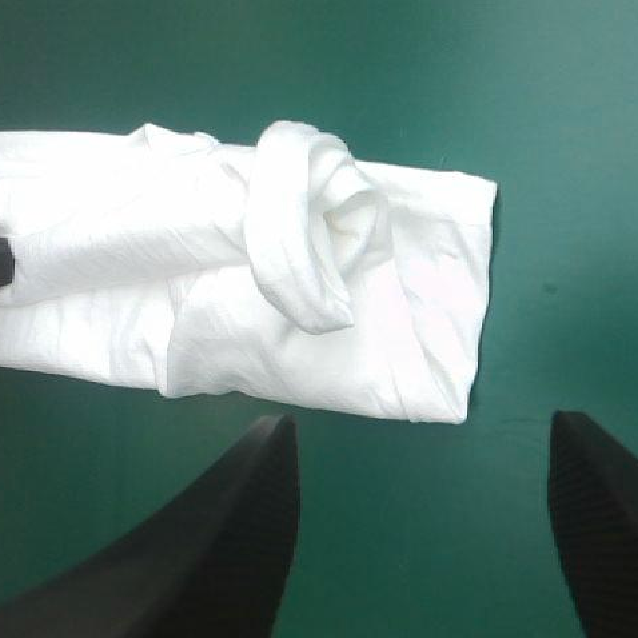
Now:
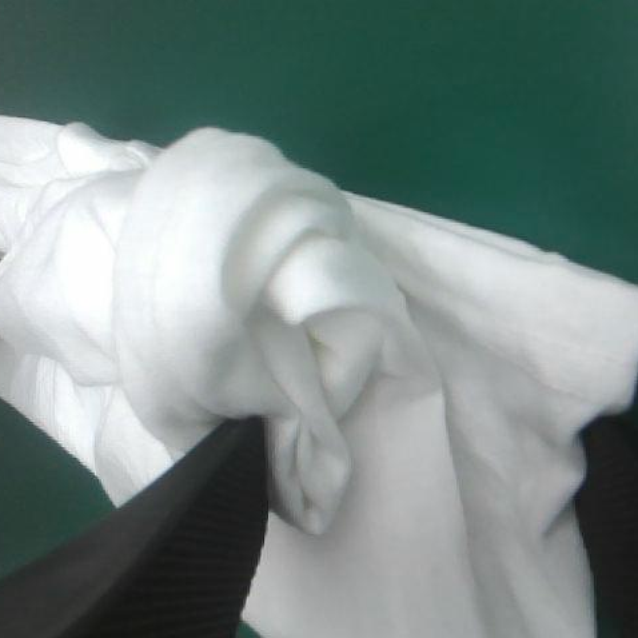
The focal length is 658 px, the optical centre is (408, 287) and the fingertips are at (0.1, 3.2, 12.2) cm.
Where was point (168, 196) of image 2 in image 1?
[276, 150]
